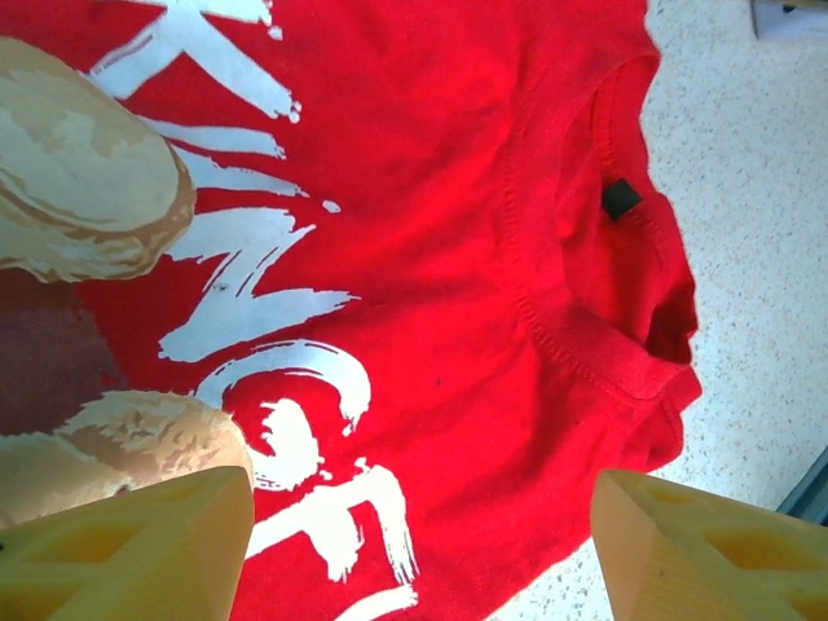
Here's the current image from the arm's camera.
The side-to-side move that centers the gripper on the small dark label @ (622, 197) is 10 cm to the right.
The side-to-side move that centers the gripper on the neckline @ (608, 349) is 8 cm to the right.
To be aimed dead at the small dark label @ (622, 197), I should move in my camera view up.
The approach depth from the fingertips to the small dark label @ (622, 197) is about 17 cm.
